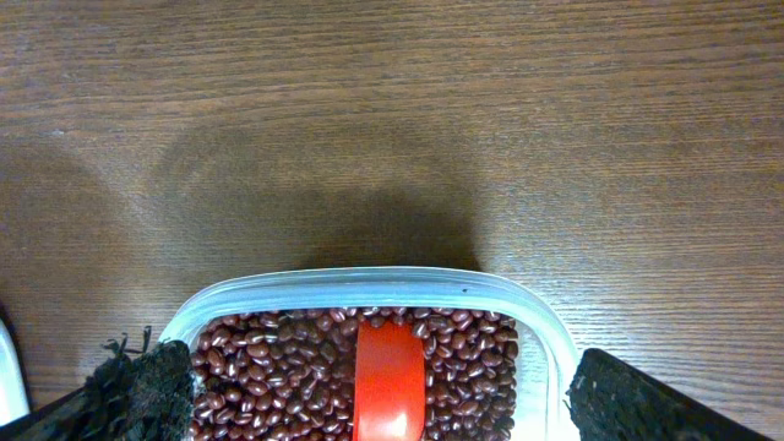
claw tip to the red scoop distance: 71 millimetres.
